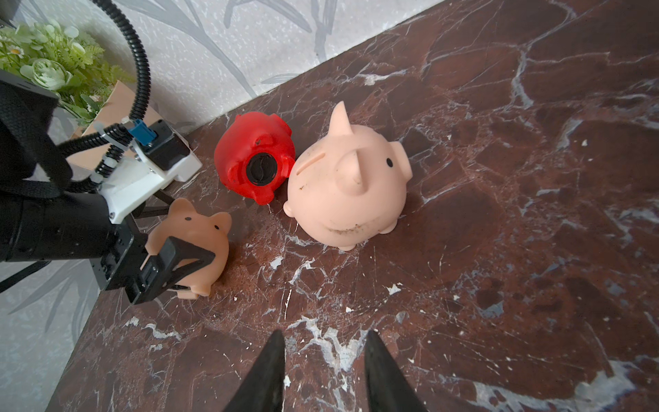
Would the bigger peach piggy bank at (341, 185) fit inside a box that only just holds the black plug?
no

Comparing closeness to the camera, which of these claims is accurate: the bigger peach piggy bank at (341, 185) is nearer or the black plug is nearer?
the bigger peach piggy bank is nearer

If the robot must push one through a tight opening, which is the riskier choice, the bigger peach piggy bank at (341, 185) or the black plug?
the bigger peach piggy bank

